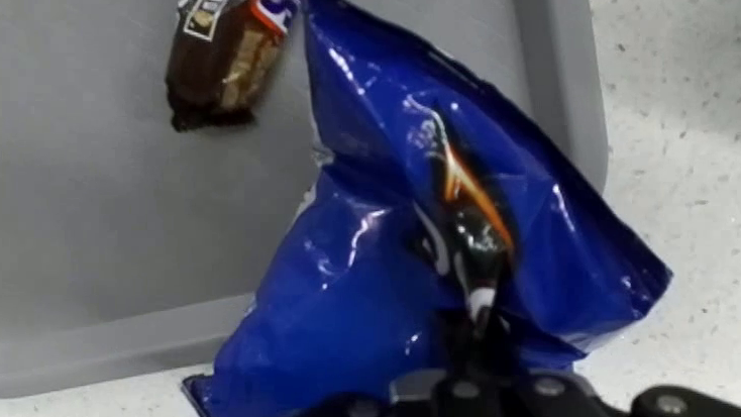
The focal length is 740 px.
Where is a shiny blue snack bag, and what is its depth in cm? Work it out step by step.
Position in the image: (452, 222)
Opposite edges: (297, 219), (638, 319)
Apparent size = √((638 - 297)² + (319 - 219)²) = 355 px
Real size ≈ 7.3 cm
Depth = focal length · real size / apparent size = 740 · 7.3 / 355 = 15.2 cm
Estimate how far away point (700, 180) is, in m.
0.257
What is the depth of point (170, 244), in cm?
29.2
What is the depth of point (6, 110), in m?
0.274
